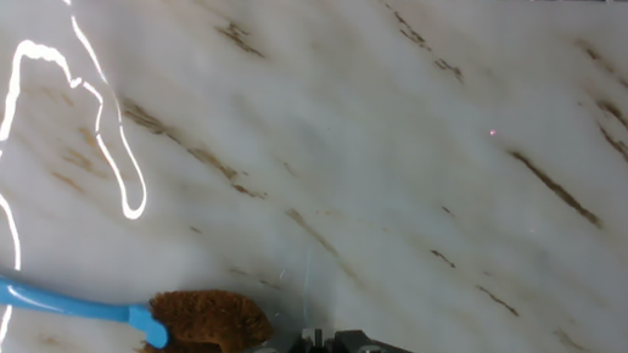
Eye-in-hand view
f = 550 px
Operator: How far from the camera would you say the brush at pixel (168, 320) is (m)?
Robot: 0.387 m from the camera.
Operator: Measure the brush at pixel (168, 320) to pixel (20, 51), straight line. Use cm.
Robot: Straight line: 23.6 cm.
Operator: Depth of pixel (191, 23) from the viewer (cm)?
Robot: The camera is 42.8 cm from pixel (191, 23).
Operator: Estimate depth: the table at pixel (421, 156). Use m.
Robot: The depth is 0.419 m.
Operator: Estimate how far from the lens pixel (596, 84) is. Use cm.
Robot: Pixel (596, 84) sits about 41.8 cm away.
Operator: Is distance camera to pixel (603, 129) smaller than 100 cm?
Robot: yes
